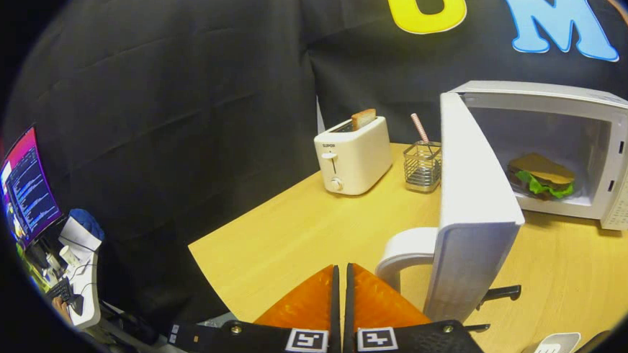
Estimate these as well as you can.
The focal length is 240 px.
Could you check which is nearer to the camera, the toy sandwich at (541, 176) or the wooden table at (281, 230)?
the toy sandwich
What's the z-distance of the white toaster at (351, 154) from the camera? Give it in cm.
51.5 centimetres
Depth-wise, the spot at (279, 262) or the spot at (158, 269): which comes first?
the spot at (279, 262)
